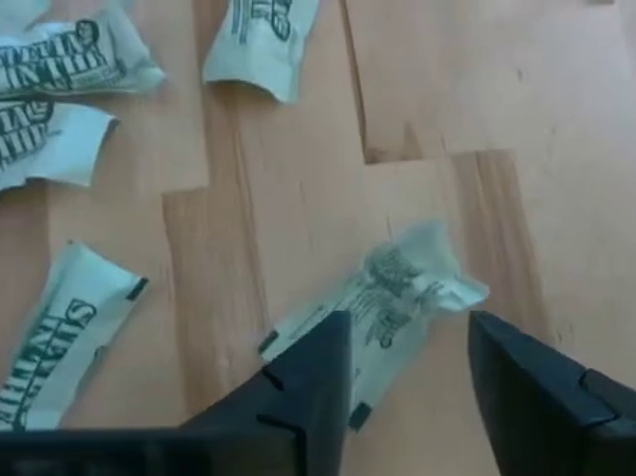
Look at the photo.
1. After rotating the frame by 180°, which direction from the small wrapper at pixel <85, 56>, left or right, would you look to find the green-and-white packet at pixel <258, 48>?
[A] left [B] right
A
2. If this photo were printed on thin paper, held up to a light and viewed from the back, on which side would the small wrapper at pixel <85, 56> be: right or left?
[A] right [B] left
A
